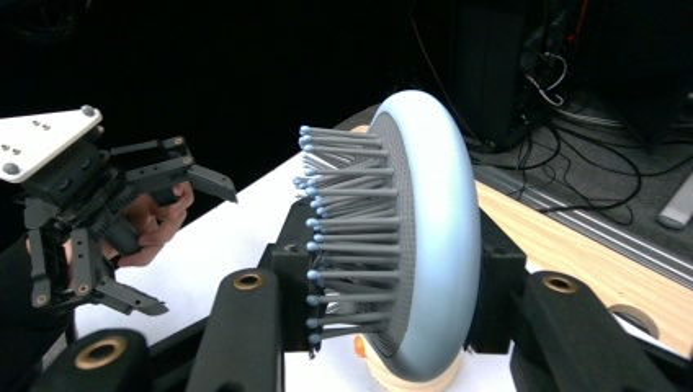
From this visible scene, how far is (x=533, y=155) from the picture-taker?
1.536 metres

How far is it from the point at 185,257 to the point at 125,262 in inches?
9.77

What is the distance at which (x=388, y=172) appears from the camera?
84mm

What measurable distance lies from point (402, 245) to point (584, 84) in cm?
190.2

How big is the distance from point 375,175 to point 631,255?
138.3 cm

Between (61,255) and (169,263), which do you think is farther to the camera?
(169,263)

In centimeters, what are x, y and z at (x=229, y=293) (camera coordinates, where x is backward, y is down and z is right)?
(-6.5, 1.8, -2.1)

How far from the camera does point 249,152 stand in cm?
136.5

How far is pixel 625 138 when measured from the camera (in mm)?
1496

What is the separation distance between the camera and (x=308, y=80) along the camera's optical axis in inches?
54.27

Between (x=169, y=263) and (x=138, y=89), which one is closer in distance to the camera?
(x=169, y=263)

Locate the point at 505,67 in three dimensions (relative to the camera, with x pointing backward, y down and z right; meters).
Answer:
(-1.344, -0.487, 0.607)

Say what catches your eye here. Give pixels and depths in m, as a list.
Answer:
- brush (425, 237): 0.068 m

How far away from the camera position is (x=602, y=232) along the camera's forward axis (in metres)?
1.203

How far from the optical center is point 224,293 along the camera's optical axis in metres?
0.065

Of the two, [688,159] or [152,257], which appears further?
[688,159]

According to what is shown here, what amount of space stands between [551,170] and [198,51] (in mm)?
1395

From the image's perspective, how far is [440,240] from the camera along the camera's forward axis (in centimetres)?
6.7
